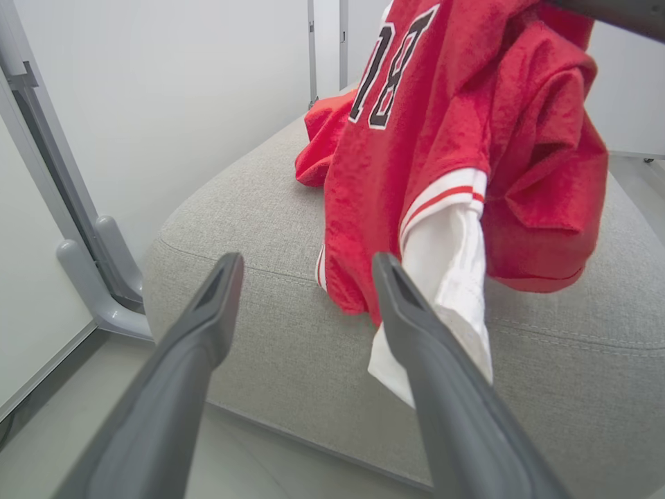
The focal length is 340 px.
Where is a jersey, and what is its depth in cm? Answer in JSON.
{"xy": [429, 138], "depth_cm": 17.8}
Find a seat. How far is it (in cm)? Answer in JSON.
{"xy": [262, 229], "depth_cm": 34.3}
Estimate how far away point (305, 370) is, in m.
0.316
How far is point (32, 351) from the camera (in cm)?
51.7
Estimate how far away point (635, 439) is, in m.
0.227
